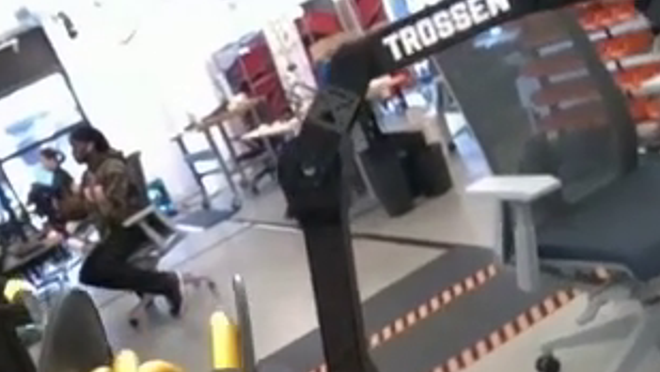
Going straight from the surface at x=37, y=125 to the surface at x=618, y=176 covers 13.3 feet.
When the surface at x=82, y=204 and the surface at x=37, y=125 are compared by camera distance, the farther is the surface at x=37, y=125.
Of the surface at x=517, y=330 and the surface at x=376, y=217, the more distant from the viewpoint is the surface at x=376, y=217.
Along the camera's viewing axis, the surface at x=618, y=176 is 6.8 feet out.
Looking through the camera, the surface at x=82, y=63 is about 16.7 feet away.
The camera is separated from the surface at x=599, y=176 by 6.8 feet.
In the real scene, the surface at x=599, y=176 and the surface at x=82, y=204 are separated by 9.8 feet, point to point.
